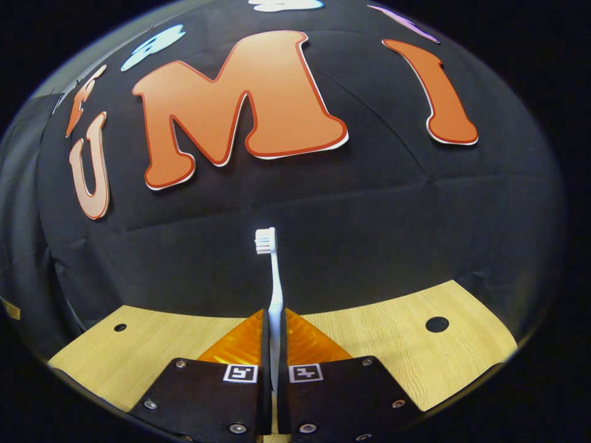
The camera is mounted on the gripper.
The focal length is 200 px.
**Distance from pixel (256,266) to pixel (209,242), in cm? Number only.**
10.1

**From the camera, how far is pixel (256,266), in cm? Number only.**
34.8

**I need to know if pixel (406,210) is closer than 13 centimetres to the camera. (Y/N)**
N

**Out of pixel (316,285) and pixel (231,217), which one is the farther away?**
pixel (316,285)

